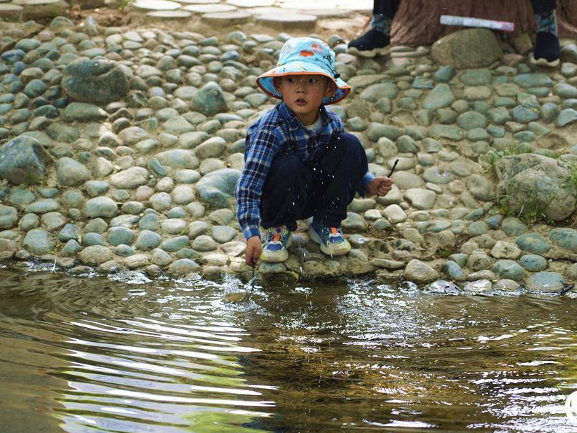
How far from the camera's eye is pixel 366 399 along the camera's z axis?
2.54 m

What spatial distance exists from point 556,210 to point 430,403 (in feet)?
6.92

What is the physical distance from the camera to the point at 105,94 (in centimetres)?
525

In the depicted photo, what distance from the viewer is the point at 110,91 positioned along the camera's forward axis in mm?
5261

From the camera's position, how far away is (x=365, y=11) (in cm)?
637

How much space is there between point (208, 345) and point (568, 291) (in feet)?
5.91

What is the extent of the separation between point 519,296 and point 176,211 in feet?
6.03

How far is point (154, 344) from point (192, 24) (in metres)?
3.55

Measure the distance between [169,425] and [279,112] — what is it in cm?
185

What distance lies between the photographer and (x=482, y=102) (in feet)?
16.8

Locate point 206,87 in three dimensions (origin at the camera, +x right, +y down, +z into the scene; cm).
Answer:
(-51, -80, 530)

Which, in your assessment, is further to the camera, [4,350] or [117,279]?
[117,279]

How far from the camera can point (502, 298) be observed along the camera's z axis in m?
3.82

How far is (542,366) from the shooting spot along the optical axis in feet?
9.18

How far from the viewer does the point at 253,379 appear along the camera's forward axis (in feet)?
8.97

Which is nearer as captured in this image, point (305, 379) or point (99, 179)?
point (305, 379)

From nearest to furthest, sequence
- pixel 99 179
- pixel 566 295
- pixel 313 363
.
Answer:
pixel 313 363
pixel 566 295
pixel 99 179

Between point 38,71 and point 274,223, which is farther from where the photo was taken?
point 38,71

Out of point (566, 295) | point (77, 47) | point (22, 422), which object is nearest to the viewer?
point (22, 422)

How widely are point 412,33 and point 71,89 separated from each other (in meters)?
2.26

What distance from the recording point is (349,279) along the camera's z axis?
13.4 feet

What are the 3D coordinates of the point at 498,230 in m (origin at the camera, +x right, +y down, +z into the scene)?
(1.09, 0.07, 4.34)

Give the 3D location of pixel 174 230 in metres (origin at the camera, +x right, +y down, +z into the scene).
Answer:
(-0.59, 0.07, 4.41)
